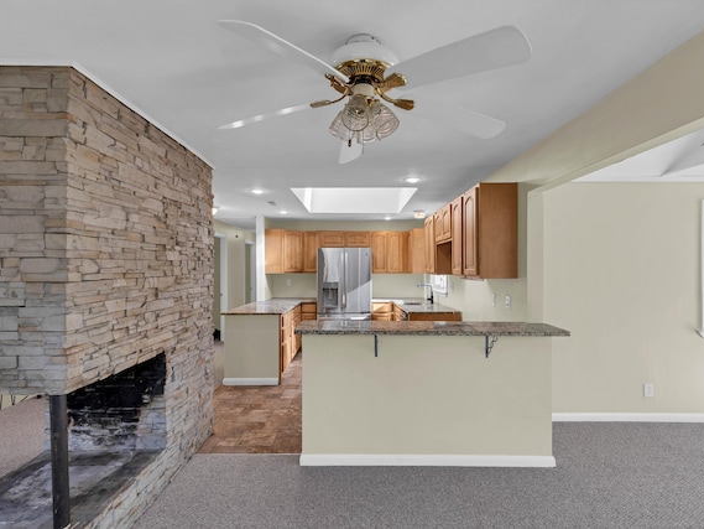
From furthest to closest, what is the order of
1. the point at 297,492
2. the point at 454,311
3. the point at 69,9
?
the point at 454,311 → the point at 297,492 → the point at 69,9

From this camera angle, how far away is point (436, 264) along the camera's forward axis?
4.69m

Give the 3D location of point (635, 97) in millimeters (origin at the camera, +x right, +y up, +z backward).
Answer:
(1323, 780, -1833)

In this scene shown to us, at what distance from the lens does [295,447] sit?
3008mm

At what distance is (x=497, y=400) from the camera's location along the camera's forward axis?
2.73 meters

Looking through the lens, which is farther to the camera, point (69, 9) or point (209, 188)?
point (209, 188)

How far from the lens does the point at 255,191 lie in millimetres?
4372

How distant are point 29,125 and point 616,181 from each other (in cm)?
408

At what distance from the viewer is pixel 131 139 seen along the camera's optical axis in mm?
2129

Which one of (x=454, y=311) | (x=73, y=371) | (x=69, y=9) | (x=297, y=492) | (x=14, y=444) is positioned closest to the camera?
(x=69, y=9)

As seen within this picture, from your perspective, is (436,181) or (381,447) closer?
(381,447)

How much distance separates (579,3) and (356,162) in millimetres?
2113

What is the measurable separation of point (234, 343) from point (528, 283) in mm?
3297

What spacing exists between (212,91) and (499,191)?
2.17 meters

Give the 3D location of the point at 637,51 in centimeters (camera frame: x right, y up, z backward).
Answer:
(116, 86, -159)

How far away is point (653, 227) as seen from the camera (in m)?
3.41

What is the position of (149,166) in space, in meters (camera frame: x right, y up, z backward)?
(-1.18, 0.57, -2.29)

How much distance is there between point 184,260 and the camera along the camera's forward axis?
8.80ft

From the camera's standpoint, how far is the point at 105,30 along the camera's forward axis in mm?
1458

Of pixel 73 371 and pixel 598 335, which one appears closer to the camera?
pixel 73 371

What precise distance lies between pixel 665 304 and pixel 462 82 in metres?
2.95

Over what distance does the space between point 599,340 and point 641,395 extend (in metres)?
0.59

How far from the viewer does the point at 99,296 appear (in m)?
1.82
